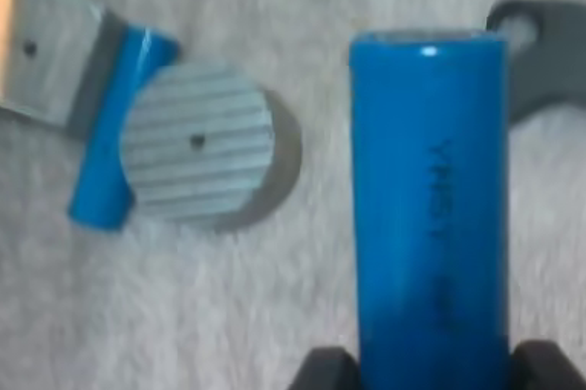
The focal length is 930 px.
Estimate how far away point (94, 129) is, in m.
0.301
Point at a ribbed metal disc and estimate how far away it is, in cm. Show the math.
Pixel: (211, 144)
Opposite edges: (125, 126), (299, 163)
Size in pixels = √((299 − 125)² + (163 − 126)²) = 178 px
Actual size ≈ 5.4 cm
Depth = focal length × actual size ÷ size in pixels = 930 × 5.4 ÷ 178 = 28.2 cm
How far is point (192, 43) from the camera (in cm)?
31.5
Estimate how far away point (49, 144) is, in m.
0.321
